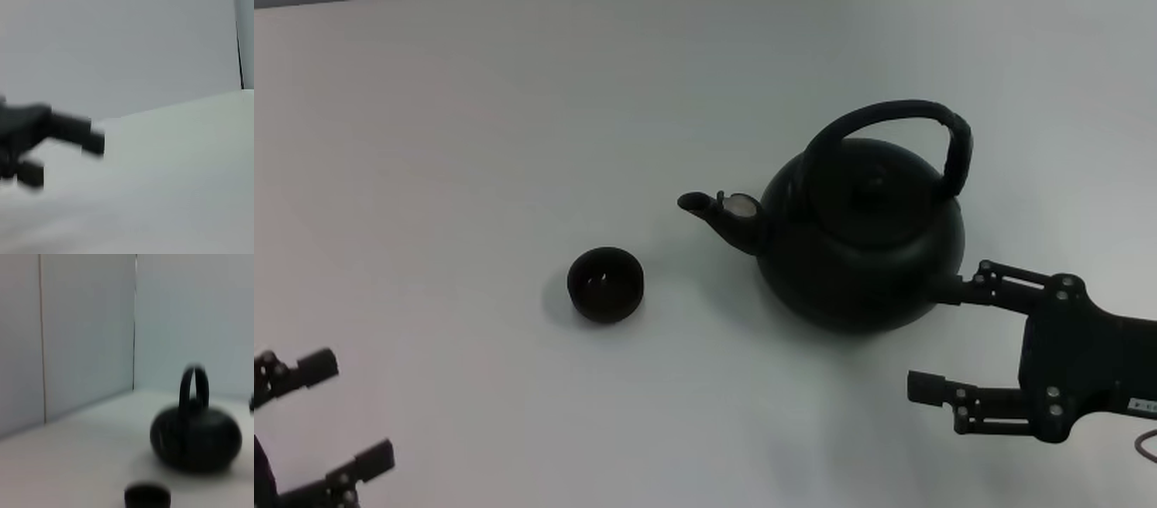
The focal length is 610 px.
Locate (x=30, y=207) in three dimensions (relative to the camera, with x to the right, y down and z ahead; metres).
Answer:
(-0.094, 0.080, 0.636)

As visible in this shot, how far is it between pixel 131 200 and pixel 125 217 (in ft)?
0.127

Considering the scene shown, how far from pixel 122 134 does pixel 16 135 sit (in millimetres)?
370

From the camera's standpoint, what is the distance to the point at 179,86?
98.0cm

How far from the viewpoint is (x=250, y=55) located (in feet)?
3.257

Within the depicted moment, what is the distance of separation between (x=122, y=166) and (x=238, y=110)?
0.828ft

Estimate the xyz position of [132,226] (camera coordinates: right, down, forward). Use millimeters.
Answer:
(5, 88, 555)

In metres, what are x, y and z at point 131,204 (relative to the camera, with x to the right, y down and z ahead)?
(0.005, 0.075, 0.605)

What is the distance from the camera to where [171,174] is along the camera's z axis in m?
0.673

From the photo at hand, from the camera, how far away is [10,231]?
0.583 meters

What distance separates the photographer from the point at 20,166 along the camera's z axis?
1.632 ft

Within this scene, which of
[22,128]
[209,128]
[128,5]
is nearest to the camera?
[22,128]

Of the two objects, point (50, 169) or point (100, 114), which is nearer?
point (50, 169)

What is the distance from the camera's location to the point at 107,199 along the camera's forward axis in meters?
0.626

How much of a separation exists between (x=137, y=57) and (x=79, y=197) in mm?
354

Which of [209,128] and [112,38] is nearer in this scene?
[209,128]

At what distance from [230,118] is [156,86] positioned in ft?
0.506

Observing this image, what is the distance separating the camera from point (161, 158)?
28.84 inches

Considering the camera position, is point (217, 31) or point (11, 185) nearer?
point (11, 185)

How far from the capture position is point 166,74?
0.967 meters

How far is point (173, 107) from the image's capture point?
0.970 meters

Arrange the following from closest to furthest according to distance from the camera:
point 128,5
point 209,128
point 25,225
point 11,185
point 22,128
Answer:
point 22,128, point 25,225, point 11,185, point 209,128, point 128,5

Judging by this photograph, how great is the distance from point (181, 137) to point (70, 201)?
21.7 centimetres
